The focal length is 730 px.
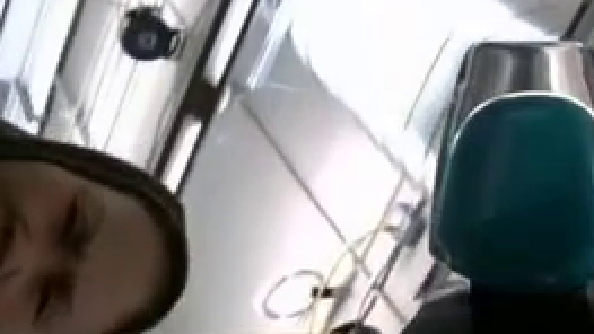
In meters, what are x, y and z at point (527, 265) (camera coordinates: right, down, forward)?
(0.027, 0.011, 0.081)

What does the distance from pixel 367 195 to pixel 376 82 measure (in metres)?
0.54

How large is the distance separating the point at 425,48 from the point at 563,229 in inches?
81.22

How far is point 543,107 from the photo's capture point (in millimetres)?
84

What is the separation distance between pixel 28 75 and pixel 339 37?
3134 millimetres

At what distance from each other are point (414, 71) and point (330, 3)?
1.571 ft

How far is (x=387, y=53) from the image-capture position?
7.207 feet

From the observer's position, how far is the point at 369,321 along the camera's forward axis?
99.55 inches

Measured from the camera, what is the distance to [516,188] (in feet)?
0.27

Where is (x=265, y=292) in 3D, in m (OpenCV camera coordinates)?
(-0.115, 0.522, 3.109)

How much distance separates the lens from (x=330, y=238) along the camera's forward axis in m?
2.78

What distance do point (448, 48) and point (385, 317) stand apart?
0.97 m

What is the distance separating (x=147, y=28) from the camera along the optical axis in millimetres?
3993

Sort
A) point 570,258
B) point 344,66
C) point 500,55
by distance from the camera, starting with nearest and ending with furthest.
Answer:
point 570,258 → point 500,55 → point 344,66

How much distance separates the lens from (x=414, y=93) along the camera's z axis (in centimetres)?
210.4

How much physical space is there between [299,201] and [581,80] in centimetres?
287.4

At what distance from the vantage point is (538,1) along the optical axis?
205.3 cm

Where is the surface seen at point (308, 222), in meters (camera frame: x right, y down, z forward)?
(0.058, 0.218, 2.908)

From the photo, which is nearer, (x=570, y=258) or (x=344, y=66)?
(x=570, y=258)

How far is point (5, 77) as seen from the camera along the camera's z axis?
495.5 cm

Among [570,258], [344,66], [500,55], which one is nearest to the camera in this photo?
[570,258]
